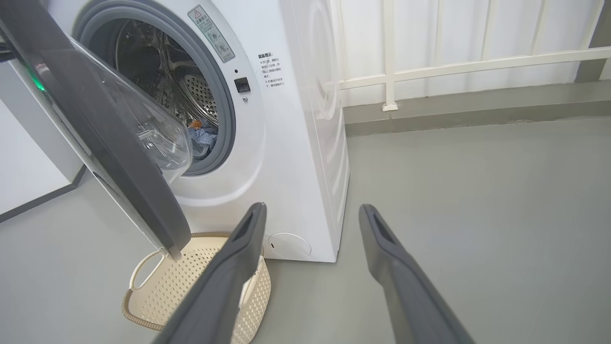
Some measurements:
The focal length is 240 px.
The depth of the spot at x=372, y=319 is 44.6 cm.
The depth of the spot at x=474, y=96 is 102.8 cm.
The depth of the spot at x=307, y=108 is 37.2 cm.
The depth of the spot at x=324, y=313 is 47.6 cm.
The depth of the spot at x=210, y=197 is 53.0 cm.
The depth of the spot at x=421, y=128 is 100.0 cm.
